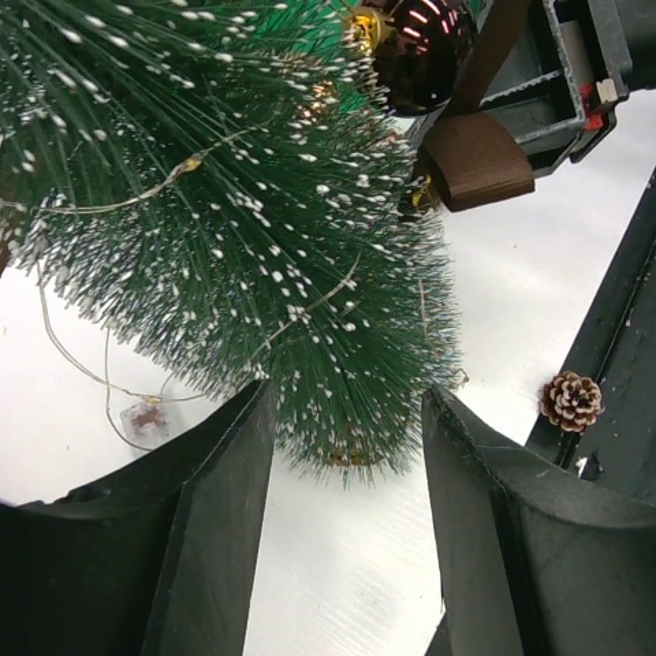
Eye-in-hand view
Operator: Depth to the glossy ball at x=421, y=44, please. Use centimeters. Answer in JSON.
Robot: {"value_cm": 14.2}
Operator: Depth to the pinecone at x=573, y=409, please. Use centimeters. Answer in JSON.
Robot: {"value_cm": 36.4}
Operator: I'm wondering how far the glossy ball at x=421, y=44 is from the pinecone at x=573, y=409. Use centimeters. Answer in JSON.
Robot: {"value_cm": 29.2}
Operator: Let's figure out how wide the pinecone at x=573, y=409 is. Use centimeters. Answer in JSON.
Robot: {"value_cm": 4.0}
